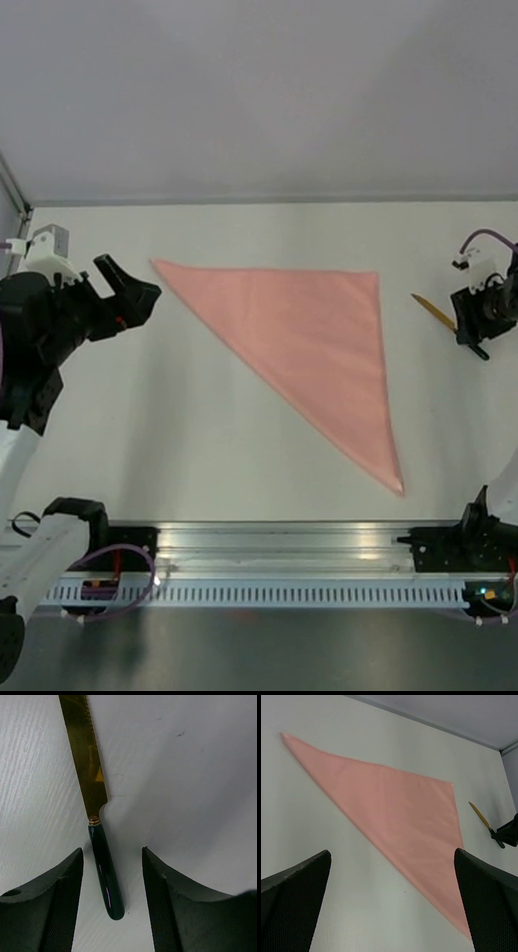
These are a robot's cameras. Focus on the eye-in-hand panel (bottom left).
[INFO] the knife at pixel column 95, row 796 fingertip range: 1.6 in
